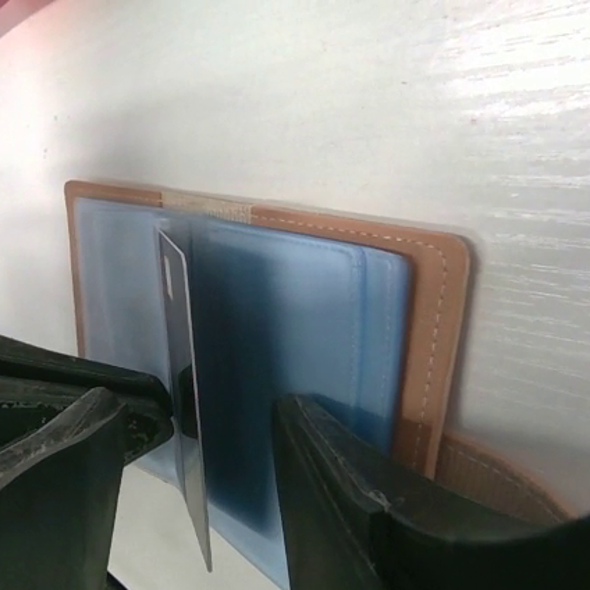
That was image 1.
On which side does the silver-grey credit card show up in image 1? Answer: left
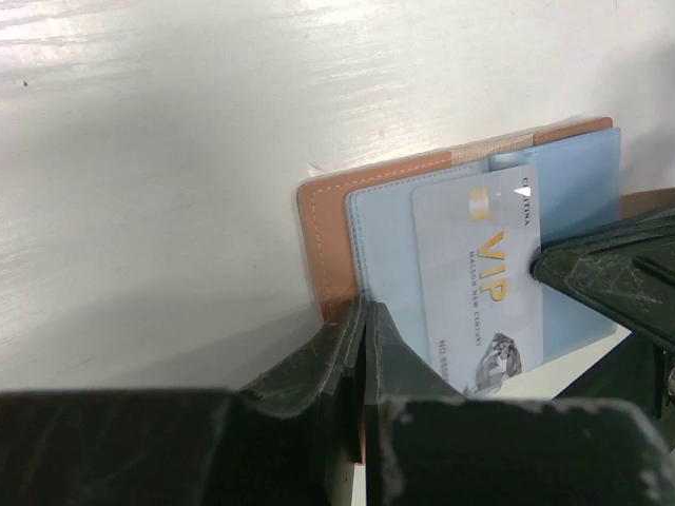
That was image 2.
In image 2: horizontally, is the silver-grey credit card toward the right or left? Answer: right
